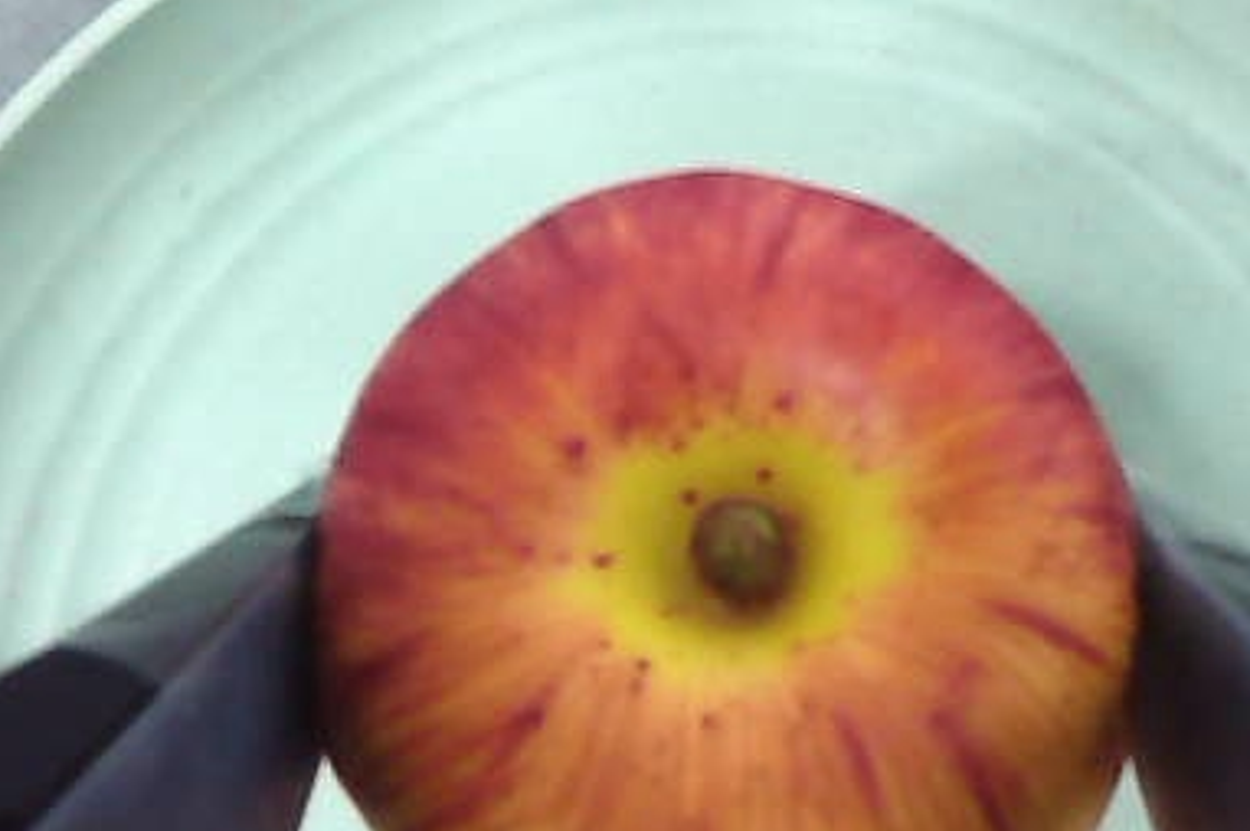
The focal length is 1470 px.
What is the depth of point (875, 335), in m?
0.114
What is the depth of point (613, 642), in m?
0.104
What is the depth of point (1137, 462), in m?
0.174
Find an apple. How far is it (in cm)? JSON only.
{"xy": [728, 525], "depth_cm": 10.8}
